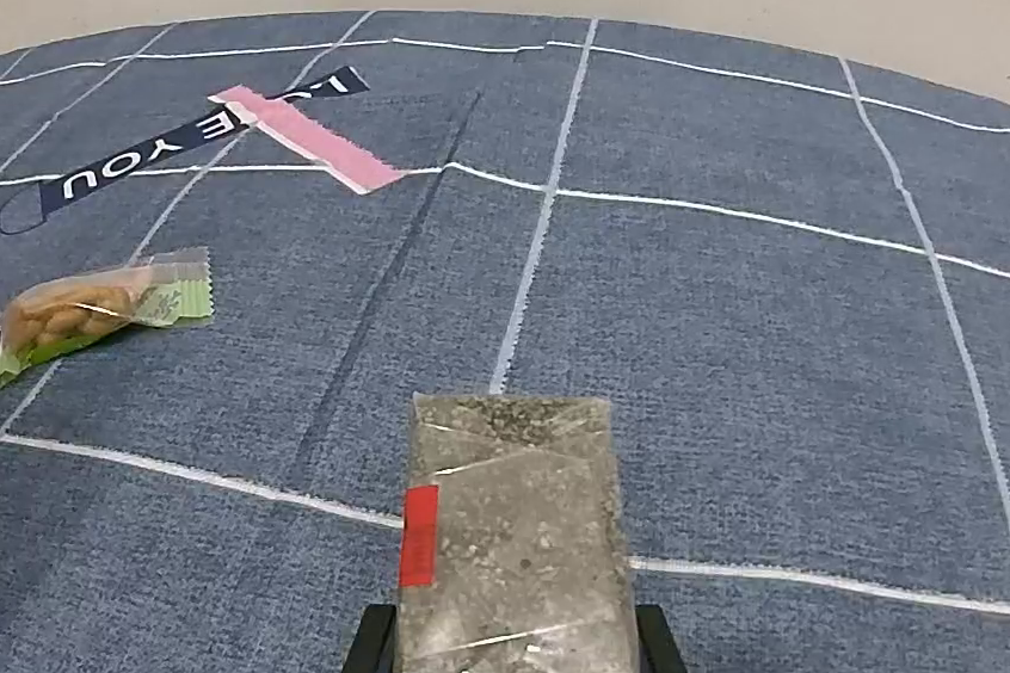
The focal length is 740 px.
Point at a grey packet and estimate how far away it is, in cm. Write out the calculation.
Location: (513, 539)
Opposite edges: (399, 574), (629, 574)
Apparent span = 629 - 399 = 230 px
True span ~ 3.4 cm
Depth = focal length * true span / apparent span = 740 * 3.4 / 230 = 10.9 cm
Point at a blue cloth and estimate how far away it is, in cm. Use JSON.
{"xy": [752, 349], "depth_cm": 17.5}
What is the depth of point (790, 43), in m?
0.31
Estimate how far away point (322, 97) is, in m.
0.27
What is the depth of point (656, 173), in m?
0.23
